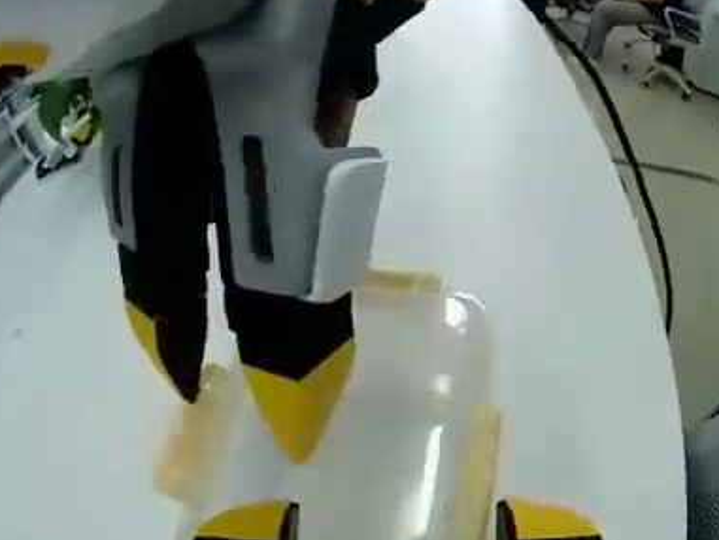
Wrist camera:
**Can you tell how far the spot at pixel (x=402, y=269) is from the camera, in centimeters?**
27.8cm

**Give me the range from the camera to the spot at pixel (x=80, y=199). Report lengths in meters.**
0.497m

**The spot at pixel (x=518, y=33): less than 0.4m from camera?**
no

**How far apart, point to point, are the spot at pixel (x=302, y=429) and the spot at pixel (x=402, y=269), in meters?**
0.184m

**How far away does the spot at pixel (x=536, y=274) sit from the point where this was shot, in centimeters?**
25.6cm

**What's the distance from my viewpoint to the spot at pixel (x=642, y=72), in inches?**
87.2in

